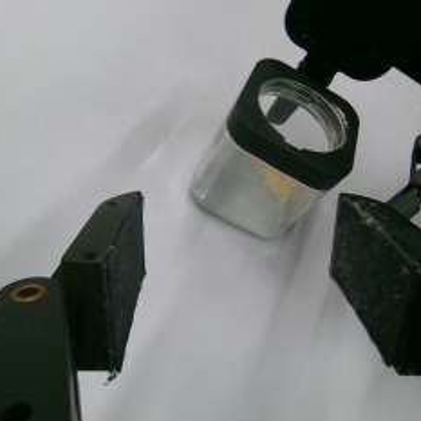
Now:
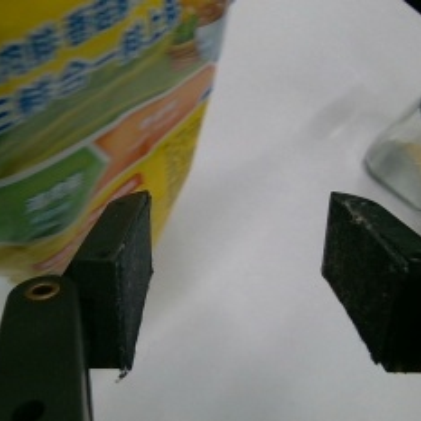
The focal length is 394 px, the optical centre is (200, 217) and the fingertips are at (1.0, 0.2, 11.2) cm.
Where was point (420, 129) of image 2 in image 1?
[239, 152]
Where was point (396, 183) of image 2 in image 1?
[233, 210]
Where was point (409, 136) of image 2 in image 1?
[232, 158]
